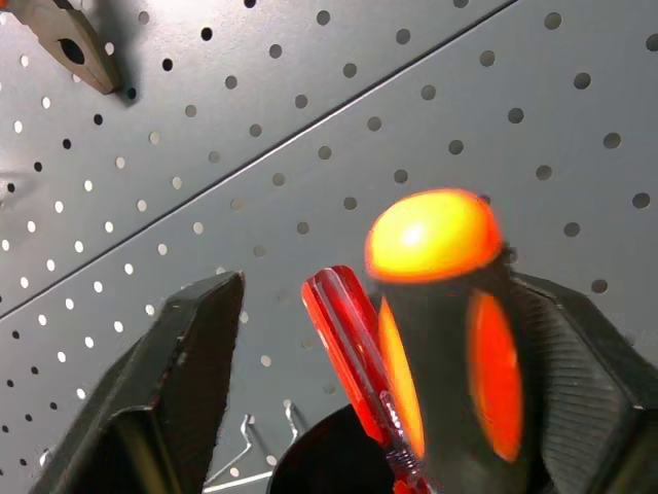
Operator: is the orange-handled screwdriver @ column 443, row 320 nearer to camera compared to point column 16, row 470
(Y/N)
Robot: Y
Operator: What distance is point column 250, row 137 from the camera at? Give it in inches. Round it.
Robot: 8 inches
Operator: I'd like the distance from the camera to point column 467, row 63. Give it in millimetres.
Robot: 175 millimetres
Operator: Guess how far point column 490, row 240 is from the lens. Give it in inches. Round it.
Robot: 3 inches
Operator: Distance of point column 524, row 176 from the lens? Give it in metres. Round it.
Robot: 0.17 metres
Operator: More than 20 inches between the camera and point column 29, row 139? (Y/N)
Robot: N
